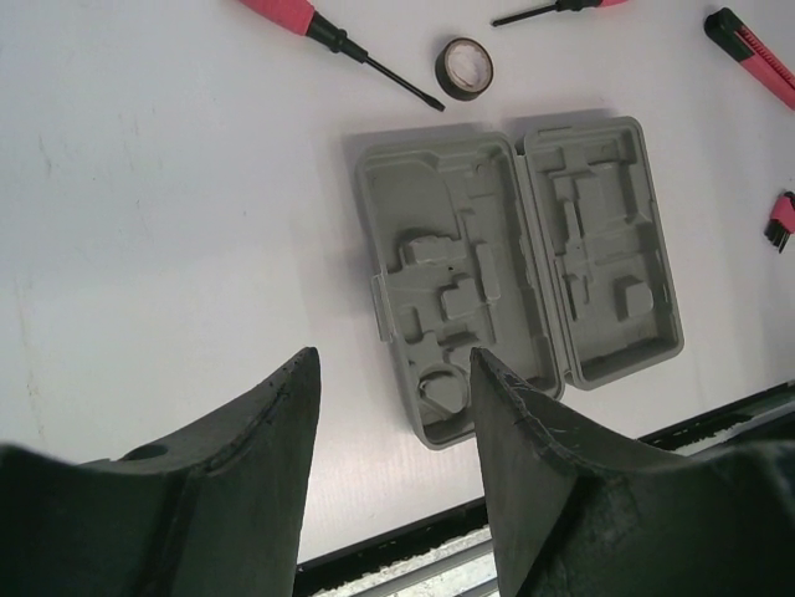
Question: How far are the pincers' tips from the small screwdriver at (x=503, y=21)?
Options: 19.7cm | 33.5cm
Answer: 33.5cm

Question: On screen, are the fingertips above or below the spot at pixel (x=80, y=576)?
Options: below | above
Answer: above

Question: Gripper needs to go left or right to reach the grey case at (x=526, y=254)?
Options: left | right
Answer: right

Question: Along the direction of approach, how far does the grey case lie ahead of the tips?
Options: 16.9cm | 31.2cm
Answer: 16.9cm

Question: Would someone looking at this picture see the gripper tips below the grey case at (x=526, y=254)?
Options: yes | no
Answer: yes

